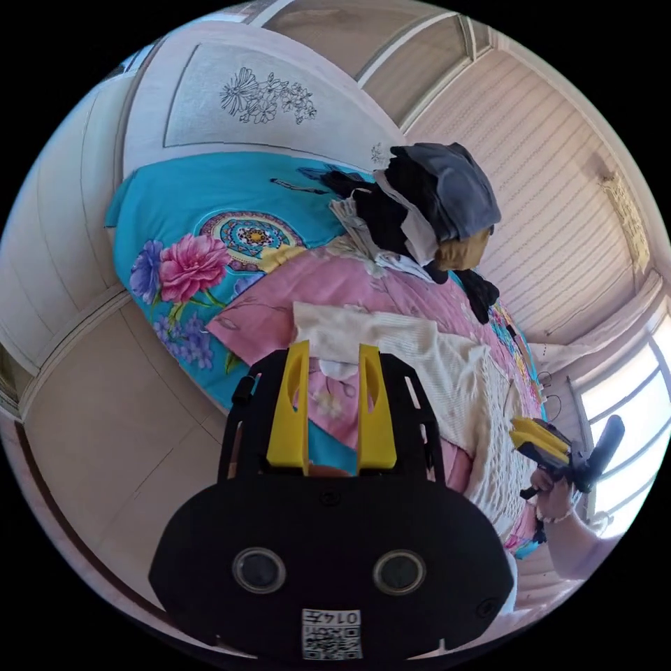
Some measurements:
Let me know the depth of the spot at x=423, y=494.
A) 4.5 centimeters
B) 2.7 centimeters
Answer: A) 4.5 centimeters
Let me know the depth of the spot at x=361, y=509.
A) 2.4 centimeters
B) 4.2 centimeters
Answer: B) 4.2 centimeters
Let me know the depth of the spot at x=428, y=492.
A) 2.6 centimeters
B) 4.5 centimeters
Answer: B) 4.5 centimeters
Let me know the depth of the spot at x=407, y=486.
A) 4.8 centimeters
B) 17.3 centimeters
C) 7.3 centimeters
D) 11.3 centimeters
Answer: A) 4.8 centimeters
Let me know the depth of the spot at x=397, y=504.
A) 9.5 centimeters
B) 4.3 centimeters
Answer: B) 4.3 centimeters
